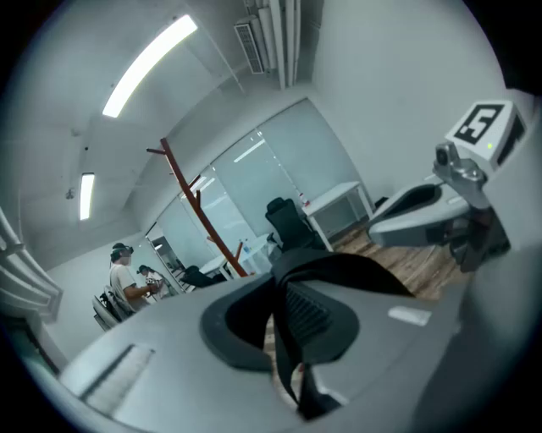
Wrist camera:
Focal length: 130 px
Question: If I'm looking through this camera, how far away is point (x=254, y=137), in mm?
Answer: Maybe 2101 millimeters.

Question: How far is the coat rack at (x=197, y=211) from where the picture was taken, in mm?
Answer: The camera is 502 millimeters from the coat rack at (x=197, y=211).

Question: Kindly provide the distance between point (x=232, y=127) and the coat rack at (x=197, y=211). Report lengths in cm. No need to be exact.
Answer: I'd say 230 centimeters.

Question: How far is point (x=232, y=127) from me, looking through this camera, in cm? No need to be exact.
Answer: Roughly 208 centimeters from the viewpoint.

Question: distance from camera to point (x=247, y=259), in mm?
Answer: 1556 millimeters from the camera.

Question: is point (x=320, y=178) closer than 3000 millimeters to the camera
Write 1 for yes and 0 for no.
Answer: 1

